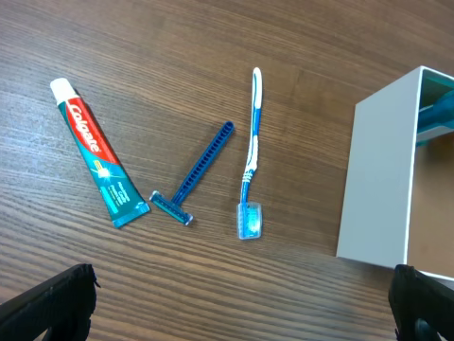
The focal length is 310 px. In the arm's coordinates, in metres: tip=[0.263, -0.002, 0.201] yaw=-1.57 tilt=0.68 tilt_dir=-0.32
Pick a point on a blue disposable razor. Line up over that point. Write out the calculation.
Blue disposable razor: pixel (171, 206)
Going straight down, the gripper lands at: (188, 244)
Offset right in the image ≈ -0.018 m
Offset up in the image ≈ 0.035 m
Image right, in the arm's axes = (cos(yaw), sin(yaw)) = (cos(-1.57), sin(-1.57)) = (0.001, -1.000)
Image up, in the arm's axes = (-sin(yaw), cos(yaw)) = (1.000, 0.001)
Move = offset right × image right + offset up × image up = -0.018 × (0.001, -1.000) + 0.035 × (1.000, 0.001) = (0.035, 0.018) m
New position = tip + move = (0.263, -0.002) + (0.035, 0.018) = (0.298, 0.016) m
Length of the move = √(0.035² + 0.018²) = 0.039 m
Lined up before moving (within 0.02 m)? 0.039 ≥ 0.02, so no
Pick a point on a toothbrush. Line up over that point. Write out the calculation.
Toothbrush: pixel (249, 208)
Going straight down, the gripper lands at: (188, 244)
Offset right in the image ≈ 0.059 m
Offset up in the image ≈ 0.035 m
Image right, in the arm's axes = (cos(yaw), sin(yaw)) = (cos(-1.57), sin(-1.57)) = (0.001, -1.000)
Image up, in the arm's axes = (-sin(yaw), cos(yaw)) = (1.000, 0.001)
Move = offset right × image right + offset up × image up = 0.059 × (0.001, -1.000) + 0.035 × (1.000, 0.001) = (0.035, -0.059) m
New position = tip + move = (0.263, -0.002) + (0.035, -0.059) = (0.298, -0.061) m
Length of the move = √(0.035² + (-0.059)²) = 0.069 m
Lined up before moving (within 0.02 m)? 0.069 ≥ 0.02, so no
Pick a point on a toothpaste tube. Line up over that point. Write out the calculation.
Toothpaste tube: pixel (127, 205)
Going straight down, the gripper lands at: (188, 244)
Offset right in the image ≈ -0.058 m
Offset up in the image ≈ 0.036 m
Image right, in the arm's axes = (cos(yaw), sin(yaw)) = (cos(-1.57), sin(-1.57)) = (0.001, -1.000)
Image up, in the arm's axes = (-sin(yaw), cos(yaw)) = (1.000, 0.001)
Move = offset right × image right + offset up × image up = -0.058 × (0.001, -1.000) + 0.036 × (1.000, 0.001) = (0.036, 0.058) m
New position = tip + move = (0.263, -0.002) + (0.036, 0.058) = (0.299, 0.056) m
Length of the move = √(0.036² + 0.058²) = 0.068 m
Lined up before moving (within 0.02 m)? 0.068 ≥ 0.02, so no
